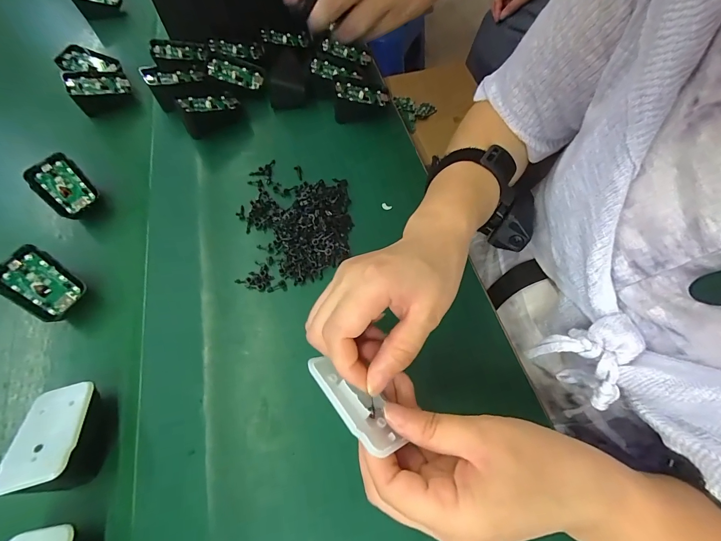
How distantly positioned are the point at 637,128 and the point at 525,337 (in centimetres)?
18.9

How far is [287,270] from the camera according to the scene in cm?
31.7

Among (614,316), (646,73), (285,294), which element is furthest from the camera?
(285,294)

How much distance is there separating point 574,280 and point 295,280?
22.0 centimetres

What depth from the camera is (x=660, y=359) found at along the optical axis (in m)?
0.19

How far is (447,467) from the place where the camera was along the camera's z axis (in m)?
0.19

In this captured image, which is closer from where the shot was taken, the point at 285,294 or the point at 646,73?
the point at 646,73

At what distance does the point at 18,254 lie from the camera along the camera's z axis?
29.3cm

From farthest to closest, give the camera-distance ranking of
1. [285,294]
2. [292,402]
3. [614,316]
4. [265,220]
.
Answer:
[265,220]
[285,294]
[292,402]
[614,316]

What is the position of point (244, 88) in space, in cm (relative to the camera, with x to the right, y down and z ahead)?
(-14.2, -22.2, 41.7)

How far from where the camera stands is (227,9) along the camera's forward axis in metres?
0.44

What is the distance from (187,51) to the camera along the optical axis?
0.44 m

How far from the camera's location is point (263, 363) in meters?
0.28

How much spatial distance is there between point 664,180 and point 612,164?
0.080ft

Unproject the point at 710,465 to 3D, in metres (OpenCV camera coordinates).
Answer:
(0.177, 0.099, 0.173)

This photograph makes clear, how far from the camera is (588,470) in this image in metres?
0.16

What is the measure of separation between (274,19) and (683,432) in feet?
1.97

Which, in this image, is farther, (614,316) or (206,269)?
(206,269)

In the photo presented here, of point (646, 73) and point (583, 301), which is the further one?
point (583, 301)

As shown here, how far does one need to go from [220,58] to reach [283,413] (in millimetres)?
418

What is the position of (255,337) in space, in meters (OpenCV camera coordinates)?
(-0.089, 0.057, 0.289)

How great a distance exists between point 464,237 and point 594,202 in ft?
0.25

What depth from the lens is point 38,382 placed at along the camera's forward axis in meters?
0.28
